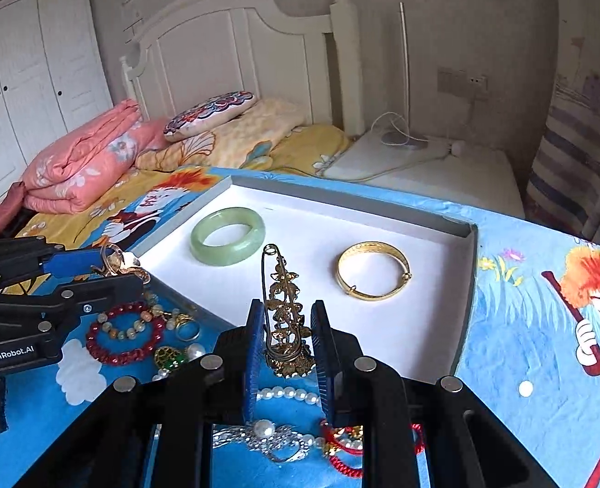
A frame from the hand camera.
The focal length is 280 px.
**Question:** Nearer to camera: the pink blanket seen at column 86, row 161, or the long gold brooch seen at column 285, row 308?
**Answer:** The long gold brooch.

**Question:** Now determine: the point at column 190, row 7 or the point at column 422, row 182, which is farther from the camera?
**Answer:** The point at column 190, row 7.

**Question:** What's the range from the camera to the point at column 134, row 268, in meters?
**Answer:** ~0.165 meters.

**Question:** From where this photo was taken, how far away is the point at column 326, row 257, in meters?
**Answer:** ~0.258 meters.

